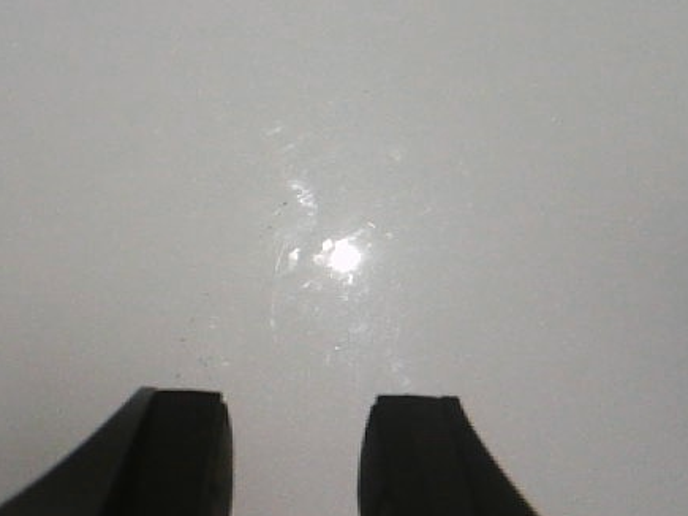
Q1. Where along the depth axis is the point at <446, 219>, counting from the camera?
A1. 43.4 cm.

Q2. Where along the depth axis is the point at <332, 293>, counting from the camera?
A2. 42.1 cm.

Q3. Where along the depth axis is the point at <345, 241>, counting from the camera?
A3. 43.6 cm.

